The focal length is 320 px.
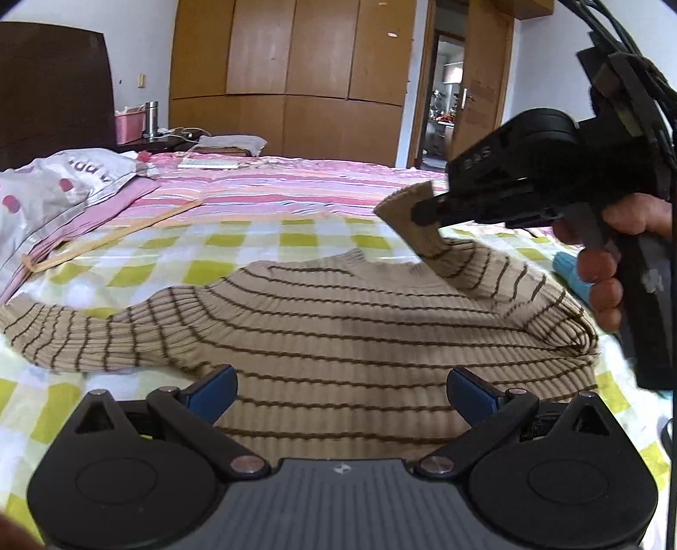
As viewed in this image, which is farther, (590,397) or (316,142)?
(316,142)

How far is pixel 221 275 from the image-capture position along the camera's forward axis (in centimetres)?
37.5

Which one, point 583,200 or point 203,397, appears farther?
point 583,200

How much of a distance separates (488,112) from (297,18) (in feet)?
6.091

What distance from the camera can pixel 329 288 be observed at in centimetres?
35.8

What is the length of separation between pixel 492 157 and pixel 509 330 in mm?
238

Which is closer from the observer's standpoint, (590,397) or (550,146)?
(590,397)

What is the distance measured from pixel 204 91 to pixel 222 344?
7.376 ft

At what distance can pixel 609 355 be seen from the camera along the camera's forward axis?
0.994 feet

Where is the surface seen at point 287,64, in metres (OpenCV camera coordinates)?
(-0.345, -1.432, 1.840)

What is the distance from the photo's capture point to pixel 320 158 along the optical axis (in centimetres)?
220.3

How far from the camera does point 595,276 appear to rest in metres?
0.132

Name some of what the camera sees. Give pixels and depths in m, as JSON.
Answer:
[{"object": "striped sweater", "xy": [339, 331], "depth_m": 0.298}]

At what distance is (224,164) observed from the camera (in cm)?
103.7

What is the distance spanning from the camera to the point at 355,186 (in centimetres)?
85.5

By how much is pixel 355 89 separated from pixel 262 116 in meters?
0.666

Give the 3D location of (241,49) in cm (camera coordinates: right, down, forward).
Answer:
(-65.6, -154.4, 173.6)

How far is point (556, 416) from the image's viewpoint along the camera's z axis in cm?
7.6
